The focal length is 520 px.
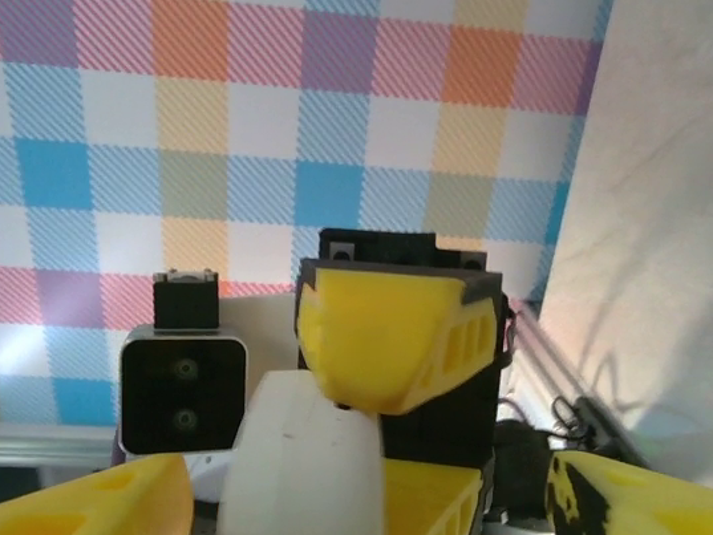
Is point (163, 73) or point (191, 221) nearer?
point (163, 73)

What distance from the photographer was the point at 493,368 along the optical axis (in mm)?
168

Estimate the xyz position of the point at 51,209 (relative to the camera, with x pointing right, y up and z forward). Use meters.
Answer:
(-0.400, 0.076, 0.683)

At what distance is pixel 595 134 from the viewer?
58.4cm

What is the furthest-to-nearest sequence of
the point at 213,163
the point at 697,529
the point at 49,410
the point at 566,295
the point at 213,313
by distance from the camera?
1. the point at 49,410
2. the point at 213,163
3. the point at 566,295
4. the point at 213,313
5. the point at 697,529

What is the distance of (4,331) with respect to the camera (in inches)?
29.29

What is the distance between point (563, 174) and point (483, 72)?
0.174 meters

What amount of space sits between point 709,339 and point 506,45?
0.415 metres

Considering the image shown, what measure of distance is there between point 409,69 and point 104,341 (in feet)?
1.856

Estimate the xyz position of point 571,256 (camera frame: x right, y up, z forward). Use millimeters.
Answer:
(256, 12, 620)

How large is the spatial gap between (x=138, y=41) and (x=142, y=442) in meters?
0.581

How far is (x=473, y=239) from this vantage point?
2.366 ft

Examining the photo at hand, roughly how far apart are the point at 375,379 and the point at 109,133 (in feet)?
2.206

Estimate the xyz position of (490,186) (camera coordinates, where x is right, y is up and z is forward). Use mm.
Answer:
(178, 107, 696)

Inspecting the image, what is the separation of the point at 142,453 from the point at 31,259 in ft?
2.143

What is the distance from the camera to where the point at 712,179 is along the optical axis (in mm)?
404

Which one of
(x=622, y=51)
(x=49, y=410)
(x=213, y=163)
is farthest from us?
(x=49, y=410)

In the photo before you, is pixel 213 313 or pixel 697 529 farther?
pixel 213 313

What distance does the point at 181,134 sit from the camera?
0.656 metres

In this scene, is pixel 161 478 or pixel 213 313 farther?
pixel 213 313

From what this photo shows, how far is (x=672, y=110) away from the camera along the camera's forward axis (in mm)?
458

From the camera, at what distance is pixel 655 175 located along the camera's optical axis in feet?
1.553

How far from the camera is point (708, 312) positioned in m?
0.395
